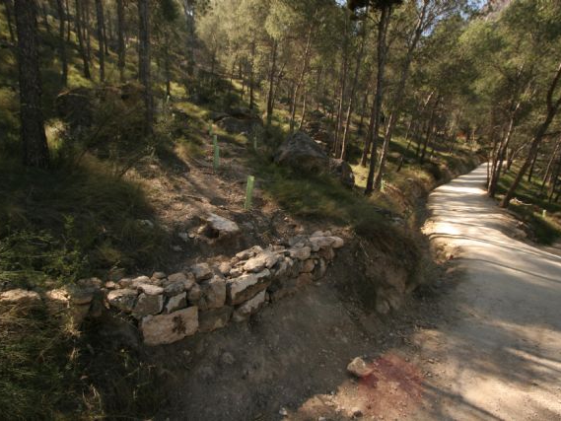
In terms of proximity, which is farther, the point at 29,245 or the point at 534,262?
the point at 534,262

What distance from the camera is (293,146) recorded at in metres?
11.5

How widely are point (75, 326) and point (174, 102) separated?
1882cm

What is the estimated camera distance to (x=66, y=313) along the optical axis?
3.04 meters

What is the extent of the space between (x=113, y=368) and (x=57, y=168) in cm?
441

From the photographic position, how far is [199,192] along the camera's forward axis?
23.9 ft

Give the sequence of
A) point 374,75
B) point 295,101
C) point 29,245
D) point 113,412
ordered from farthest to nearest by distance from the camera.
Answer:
1. point 374,75
2. point 295,101
3. point 29,245
4. point 113,412

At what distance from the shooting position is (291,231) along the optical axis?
673 cm

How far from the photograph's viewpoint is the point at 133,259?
4.32 m

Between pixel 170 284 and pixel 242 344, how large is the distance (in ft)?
4.33

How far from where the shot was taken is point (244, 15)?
24577 millimetres

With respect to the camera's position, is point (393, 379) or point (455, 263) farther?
point (455, 263)

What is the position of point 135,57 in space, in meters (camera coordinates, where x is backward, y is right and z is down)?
(-31.34, -15.44, -16.27)

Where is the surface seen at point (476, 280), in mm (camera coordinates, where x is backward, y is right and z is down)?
(-7778, 5150, 1838)

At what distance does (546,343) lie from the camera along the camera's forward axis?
17.8ft

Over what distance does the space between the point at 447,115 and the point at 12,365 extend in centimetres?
5117

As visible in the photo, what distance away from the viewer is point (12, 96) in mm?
8412

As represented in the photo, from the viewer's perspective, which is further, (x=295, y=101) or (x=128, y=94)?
(x=295, y=101)

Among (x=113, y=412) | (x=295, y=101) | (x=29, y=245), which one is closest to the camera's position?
(x=113, y=412)

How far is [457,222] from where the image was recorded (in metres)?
15.0

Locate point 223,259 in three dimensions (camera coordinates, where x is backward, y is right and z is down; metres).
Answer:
(-5.10, -0.99, 0.85)

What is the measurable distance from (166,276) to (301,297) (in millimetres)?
2312

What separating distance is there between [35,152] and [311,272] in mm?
5646
